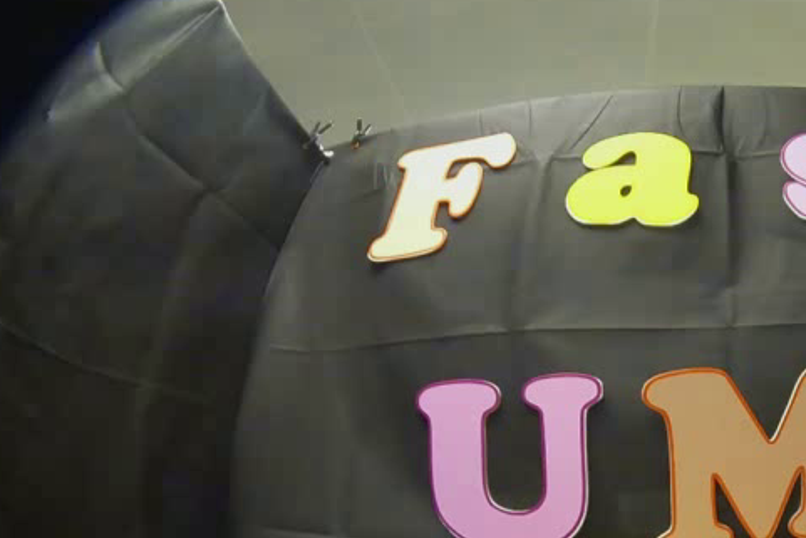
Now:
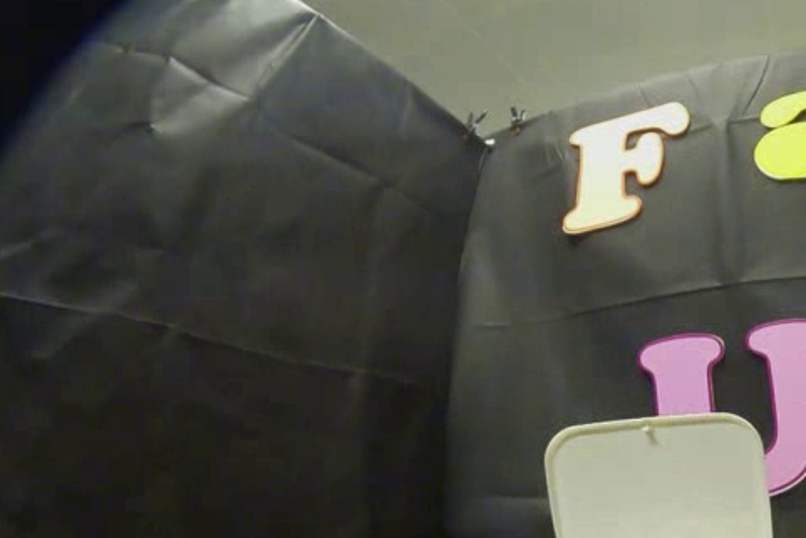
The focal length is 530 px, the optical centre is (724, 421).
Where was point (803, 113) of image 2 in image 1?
[626, 156]
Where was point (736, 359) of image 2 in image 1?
[511, 410]
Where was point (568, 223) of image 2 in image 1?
[374, 250]
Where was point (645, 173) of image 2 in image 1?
[458, 205]
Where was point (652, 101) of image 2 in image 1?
[486, 129]
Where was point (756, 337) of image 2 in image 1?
[532, 389]
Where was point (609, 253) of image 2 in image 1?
[407, 286]
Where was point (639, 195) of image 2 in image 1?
[447, 227]
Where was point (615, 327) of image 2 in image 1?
[402, 364]
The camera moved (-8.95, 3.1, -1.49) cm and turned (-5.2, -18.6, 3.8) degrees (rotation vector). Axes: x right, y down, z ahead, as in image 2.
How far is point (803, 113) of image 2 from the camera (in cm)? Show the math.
In image 1: (626, 156)
Lens distortion: too large to triangulate
Depth ≈ 80.1 cm
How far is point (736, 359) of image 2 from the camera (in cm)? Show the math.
In image 1: (511, 410)
Lens distortion: too large to triangulate
Depth ≈ 82.8 cm
